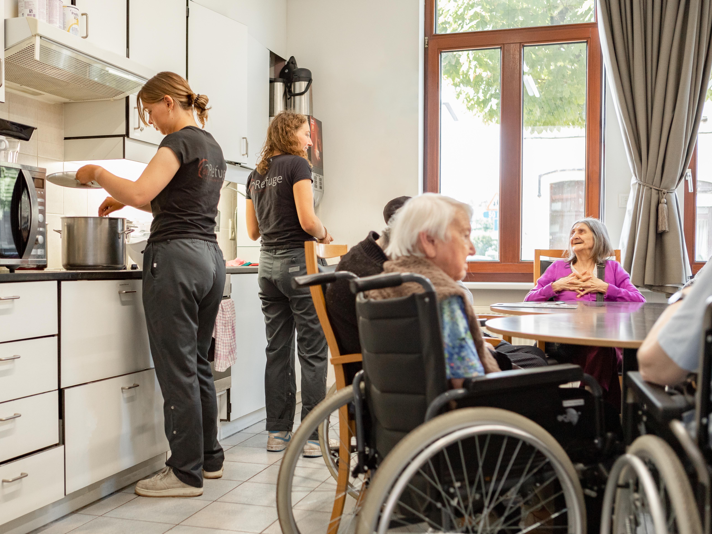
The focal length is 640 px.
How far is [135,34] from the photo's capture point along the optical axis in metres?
2.79

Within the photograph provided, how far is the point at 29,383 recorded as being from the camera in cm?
189

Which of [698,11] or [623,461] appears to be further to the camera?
[698,11]

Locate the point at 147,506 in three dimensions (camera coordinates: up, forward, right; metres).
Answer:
(-0.82, 2.15, -0.71)

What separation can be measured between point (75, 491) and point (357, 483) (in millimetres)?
955

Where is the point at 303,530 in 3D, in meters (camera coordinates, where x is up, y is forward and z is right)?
(-0.81, 1.95, -0.16)

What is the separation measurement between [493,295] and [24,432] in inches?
121

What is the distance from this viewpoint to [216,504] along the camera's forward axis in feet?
7.11

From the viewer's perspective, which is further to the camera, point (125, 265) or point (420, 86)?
point (420, 86)

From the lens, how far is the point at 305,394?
2.76 meters

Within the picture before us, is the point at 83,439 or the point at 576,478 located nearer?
the point at 576,478

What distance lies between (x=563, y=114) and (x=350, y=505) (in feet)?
10.3

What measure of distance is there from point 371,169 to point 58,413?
2880mm

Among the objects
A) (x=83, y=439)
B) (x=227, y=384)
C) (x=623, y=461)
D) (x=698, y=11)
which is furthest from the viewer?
(x=698, y=11)

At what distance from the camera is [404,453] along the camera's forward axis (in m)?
1.08

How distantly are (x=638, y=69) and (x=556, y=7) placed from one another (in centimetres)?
77

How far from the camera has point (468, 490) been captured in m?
1.21

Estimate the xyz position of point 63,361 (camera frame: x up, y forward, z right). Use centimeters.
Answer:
(-30, 202, -94)

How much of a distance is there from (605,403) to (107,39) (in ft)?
7.65

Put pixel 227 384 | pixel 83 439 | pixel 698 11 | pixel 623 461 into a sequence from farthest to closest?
pixel 698 11 > pixel 227 384 > pixel 83 439 > pixel 623 461

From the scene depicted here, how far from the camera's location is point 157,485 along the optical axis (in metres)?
2.23

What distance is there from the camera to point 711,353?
966 mm

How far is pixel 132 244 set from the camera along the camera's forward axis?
8.59 ft
